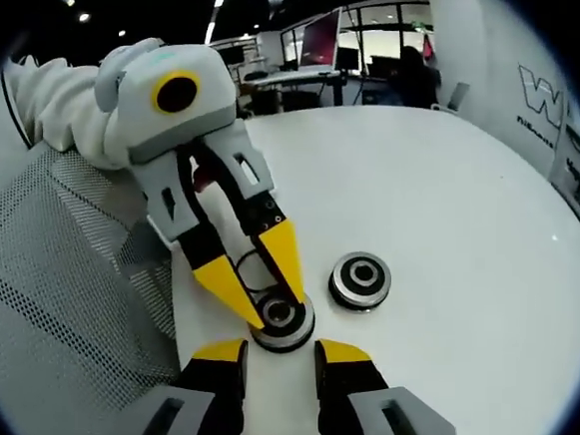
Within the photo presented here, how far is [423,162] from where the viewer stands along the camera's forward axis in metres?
0.299

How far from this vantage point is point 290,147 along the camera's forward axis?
34.9 centimetres

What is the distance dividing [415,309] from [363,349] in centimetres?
5.1

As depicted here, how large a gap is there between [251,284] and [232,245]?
48 millimetres

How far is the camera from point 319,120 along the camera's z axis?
47.4 centimetres

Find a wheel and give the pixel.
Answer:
(282,322)

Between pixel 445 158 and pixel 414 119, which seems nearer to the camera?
pixel 445 158

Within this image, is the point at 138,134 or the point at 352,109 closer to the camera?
the point at 138,134

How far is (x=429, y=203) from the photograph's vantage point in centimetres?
21.7

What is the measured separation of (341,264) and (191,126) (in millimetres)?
133

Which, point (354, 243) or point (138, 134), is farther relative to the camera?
point (354, 243)

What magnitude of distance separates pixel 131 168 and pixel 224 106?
0.233 feet

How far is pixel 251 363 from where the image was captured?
10.8 centimetres

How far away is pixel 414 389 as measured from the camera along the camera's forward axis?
8.2 cm

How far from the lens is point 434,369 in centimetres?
8.8

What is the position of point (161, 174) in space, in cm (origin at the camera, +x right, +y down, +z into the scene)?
(-7.9, -2.9, 11.1)

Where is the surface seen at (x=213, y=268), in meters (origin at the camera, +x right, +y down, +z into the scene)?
(-0.041, 0.027, 0.106)

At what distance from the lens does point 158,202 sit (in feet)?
0.360
